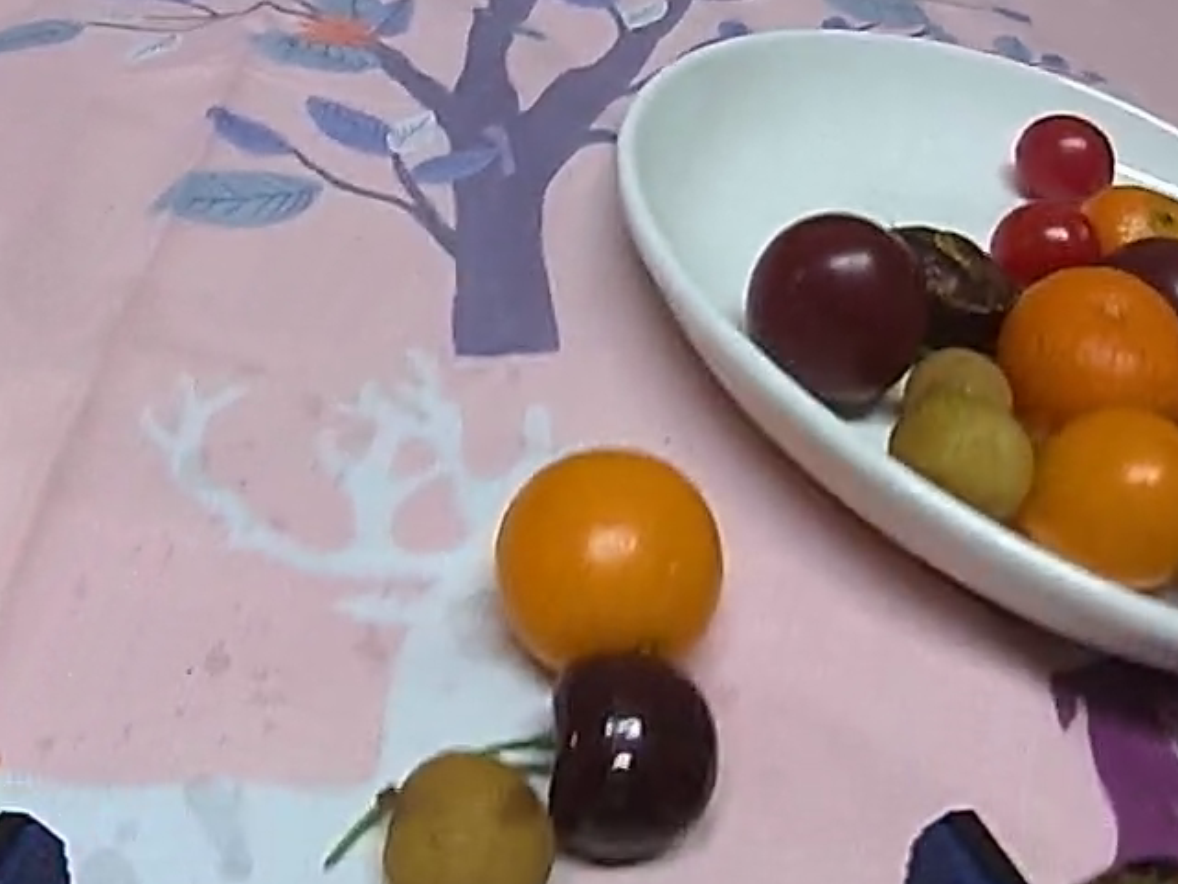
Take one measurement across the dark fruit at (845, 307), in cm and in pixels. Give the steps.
Physical size: about 3.7 cm
Endpoints: (768, 247), (912, 359)
Apparent size = sqrt((912 - 768)^2 + (359 - 247)^2) = 182 px
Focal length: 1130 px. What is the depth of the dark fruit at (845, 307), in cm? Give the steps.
Depth = focal length * physical size / apparent size = 1130 * 3.7 / 182 = 23.0 cm
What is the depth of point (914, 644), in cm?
19.6
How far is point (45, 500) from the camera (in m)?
0.204
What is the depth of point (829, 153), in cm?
31.0
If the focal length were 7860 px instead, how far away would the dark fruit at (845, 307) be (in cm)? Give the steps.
Depth = focal length * physical size / apparent size = 7860 * 3.7 / 182 = 159.8 cm
